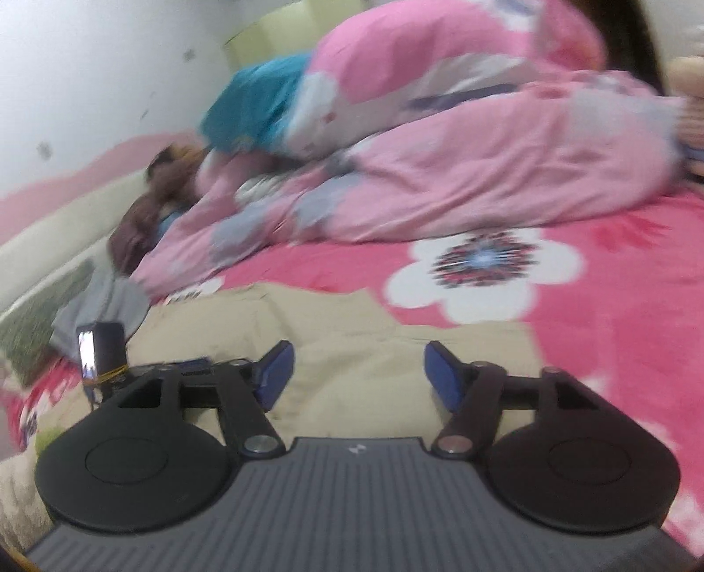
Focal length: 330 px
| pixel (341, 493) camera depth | 4.5cm. |
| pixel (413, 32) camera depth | 50.6cm. |
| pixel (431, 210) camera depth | 48.1cm. |
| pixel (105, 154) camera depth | 106.4cm. |
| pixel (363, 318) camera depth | 36.5cm. |
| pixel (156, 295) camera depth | 71.0cm. |
